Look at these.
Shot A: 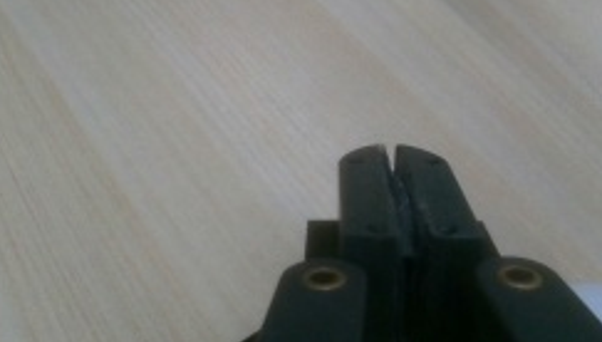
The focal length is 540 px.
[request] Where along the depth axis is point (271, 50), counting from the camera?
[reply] roughly 0.165 m
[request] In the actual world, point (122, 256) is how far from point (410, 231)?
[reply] roughly 0.084 m
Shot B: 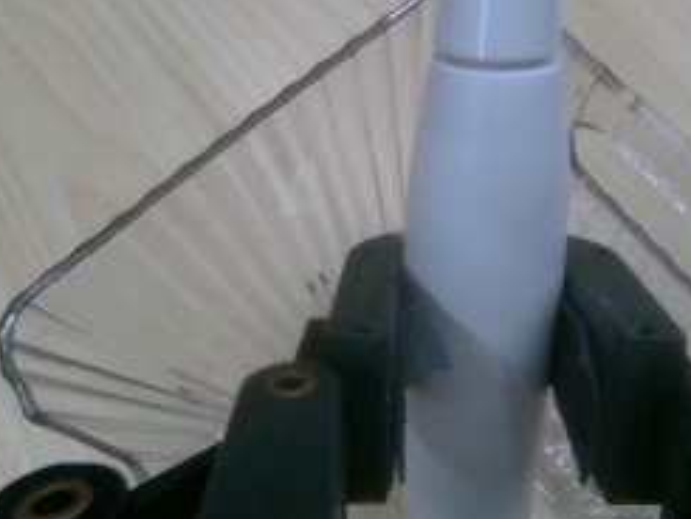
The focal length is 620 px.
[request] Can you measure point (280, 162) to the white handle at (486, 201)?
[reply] roughly 0.146 m
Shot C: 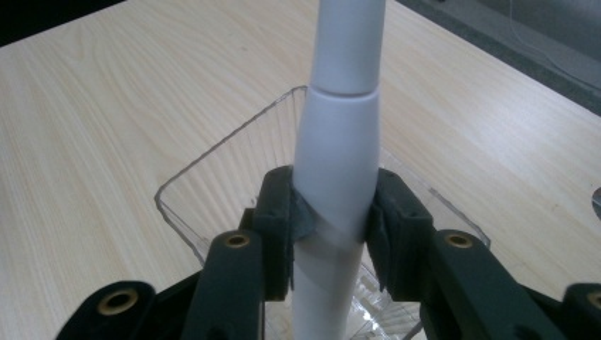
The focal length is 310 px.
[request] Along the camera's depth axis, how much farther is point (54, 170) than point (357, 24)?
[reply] roughly 0.206 m
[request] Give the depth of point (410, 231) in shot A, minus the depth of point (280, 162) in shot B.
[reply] -0.131 m
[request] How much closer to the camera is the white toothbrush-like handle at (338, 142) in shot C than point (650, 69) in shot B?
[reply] 0.143 m
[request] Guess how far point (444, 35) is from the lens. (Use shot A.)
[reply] roughly 0.165 m
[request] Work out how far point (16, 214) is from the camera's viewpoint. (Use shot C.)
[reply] roughly 0.251 m
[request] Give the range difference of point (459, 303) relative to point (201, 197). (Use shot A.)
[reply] roughly -0.071 m
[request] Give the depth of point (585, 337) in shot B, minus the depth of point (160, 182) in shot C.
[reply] -0.186 m
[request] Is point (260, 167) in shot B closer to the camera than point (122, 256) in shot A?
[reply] no
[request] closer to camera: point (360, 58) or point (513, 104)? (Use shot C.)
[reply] point (360, 58)
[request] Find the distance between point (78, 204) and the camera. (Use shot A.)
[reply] roughly 0.146 m
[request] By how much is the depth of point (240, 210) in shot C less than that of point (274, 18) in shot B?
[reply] 0.048 m
